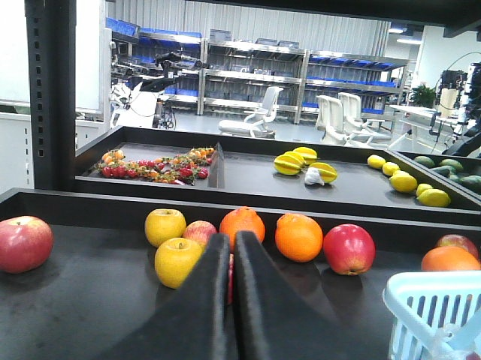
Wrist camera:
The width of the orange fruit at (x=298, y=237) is 3.4 inches.
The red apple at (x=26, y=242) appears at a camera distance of 22.7 inches.
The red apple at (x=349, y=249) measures 3.5 inches across.
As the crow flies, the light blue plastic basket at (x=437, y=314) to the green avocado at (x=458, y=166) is 49.5 inches.
